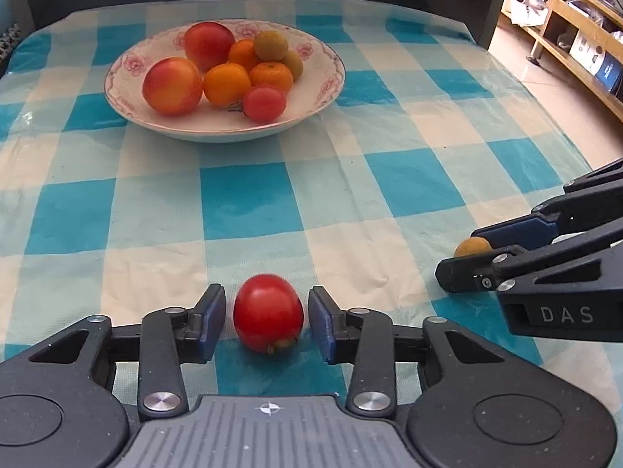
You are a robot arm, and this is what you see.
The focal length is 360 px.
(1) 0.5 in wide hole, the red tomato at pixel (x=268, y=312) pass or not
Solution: no
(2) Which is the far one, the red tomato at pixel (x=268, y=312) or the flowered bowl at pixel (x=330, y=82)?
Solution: The flowered bowl lies farther out.
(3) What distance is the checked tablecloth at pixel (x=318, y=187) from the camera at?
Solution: Around 0.223 m.
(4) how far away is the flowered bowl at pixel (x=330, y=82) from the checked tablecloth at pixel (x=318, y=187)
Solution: Somewhere around 0.091 m.
